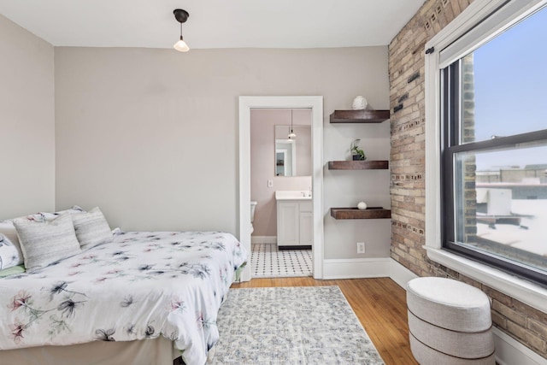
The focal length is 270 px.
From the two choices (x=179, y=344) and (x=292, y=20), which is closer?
(x=179, y=344)

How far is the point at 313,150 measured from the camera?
3.06 meters

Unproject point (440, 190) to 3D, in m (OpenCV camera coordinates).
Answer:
(1.39, 0.06, 2.22)

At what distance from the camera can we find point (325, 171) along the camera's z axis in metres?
3.11

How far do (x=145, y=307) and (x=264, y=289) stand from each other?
1.57m

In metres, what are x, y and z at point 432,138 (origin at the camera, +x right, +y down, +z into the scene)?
(1.35, -0.37, 2.28)

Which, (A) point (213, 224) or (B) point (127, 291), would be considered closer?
(B) point (127, 291)

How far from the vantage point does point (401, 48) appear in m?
2.81

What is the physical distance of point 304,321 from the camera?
2.18 meters

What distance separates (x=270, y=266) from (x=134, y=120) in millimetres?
2454

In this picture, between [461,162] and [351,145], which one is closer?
[461,162]

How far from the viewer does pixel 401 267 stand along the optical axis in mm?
2865

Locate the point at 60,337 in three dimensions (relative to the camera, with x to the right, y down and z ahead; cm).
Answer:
(-115, 83, 143)

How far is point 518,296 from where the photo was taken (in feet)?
4.85

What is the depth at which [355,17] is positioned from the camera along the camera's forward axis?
2.53 meters

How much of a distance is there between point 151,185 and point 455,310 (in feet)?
9.66

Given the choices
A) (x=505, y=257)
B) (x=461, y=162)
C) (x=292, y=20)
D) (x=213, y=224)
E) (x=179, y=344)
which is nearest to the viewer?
(x=179, y=344)

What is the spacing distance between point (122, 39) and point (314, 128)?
2291 mm

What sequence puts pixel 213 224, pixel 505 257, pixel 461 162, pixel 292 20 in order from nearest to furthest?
pixel 505 257 < pixel 461 162 < pixel 292 20 < pixel 213 224

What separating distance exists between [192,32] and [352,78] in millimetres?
1813

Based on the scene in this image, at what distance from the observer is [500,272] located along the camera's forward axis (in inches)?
65.4

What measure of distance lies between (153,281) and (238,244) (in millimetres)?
1238

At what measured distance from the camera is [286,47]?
10.0 ft
